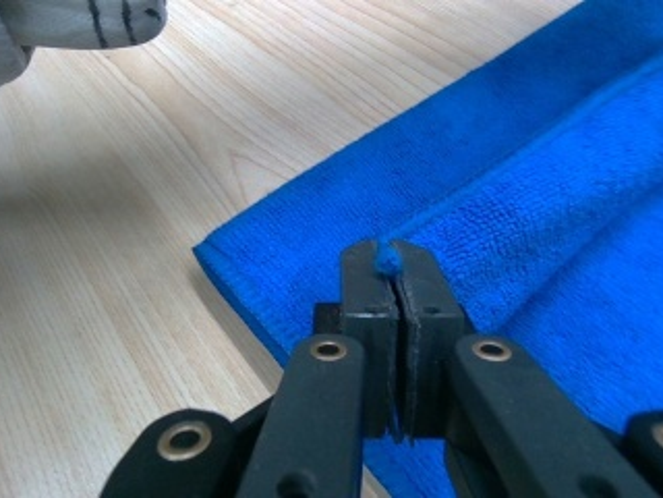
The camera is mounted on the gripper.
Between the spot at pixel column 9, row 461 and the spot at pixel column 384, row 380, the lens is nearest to the spot at pixel column 384, row 380.
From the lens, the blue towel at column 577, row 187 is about 14 cm away.
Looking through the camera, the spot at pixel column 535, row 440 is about 5 cm away.
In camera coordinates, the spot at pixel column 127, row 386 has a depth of 14 cm.
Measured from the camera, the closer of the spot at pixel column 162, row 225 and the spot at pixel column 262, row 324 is the spot at pixel column 262, row 324.
